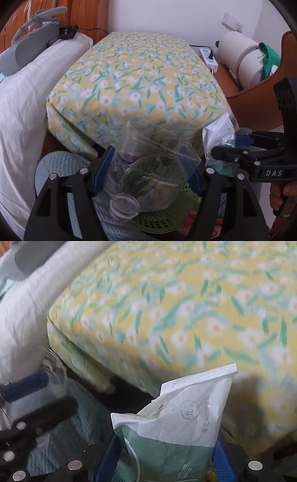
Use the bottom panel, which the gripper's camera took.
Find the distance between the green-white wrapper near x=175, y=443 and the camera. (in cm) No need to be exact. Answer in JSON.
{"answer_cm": 9}

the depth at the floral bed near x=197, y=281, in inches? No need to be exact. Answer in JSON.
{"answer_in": 8}

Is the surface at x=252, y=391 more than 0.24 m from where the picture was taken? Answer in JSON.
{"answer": false}

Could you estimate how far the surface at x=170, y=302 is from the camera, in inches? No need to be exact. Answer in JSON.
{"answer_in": 8}

